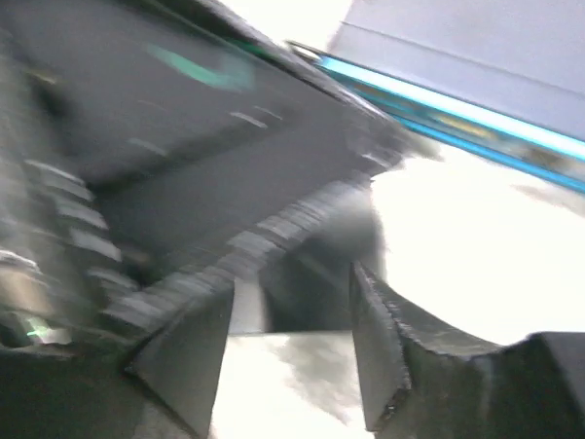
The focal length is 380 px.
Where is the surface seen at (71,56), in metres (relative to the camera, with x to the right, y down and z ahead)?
(-0.037, -0.027, 0.065)

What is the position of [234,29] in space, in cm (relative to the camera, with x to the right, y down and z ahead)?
(-1.1, -3.7, 7.5)

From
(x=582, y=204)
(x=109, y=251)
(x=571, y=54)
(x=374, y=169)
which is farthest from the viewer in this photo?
(x=582, y=204)

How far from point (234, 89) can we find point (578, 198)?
16.7cm

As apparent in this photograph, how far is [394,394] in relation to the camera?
71 mm

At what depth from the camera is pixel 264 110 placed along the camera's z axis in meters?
0.080

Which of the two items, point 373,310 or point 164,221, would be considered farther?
point 373,310

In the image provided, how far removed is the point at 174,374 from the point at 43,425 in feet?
0.123

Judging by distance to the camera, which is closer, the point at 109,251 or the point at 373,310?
the point at 109,251

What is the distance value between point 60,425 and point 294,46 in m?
0.204

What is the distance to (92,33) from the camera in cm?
6.7

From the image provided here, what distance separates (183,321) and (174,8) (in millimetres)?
67

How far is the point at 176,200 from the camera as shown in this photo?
0.231 ft

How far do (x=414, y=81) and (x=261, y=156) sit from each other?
98 millimetres

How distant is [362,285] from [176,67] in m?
0.076

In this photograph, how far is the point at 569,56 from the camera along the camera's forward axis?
0.136 meters

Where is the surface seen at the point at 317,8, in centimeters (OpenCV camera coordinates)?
(1.4, -11.7, 21.2)

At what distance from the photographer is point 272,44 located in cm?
8.0

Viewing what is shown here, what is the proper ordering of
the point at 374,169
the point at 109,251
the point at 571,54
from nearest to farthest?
the point at 109,251
the point at 374,169
the point at 571,54

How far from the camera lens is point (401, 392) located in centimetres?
6.6

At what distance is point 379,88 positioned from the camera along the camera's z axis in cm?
15.3

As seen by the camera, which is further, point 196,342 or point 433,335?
point 196,342

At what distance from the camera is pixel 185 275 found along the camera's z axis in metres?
0.067
